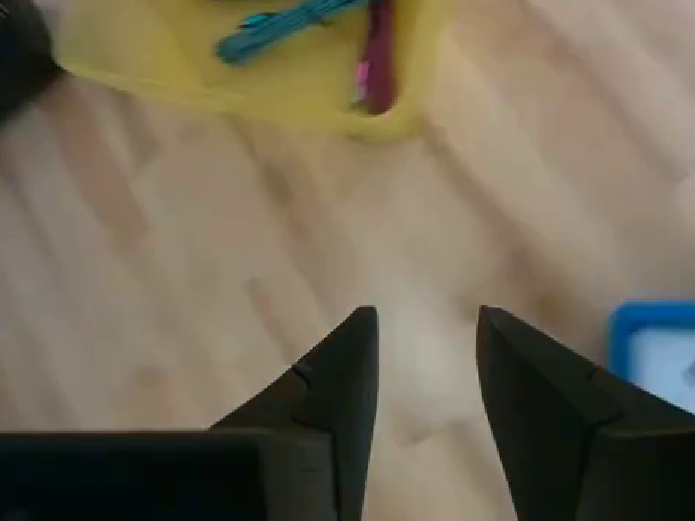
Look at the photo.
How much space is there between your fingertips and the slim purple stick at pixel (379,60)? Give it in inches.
~10.4 inches
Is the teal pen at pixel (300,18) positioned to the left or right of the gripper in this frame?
left
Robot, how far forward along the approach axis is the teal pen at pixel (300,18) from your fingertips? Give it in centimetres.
~28.2 centimetres
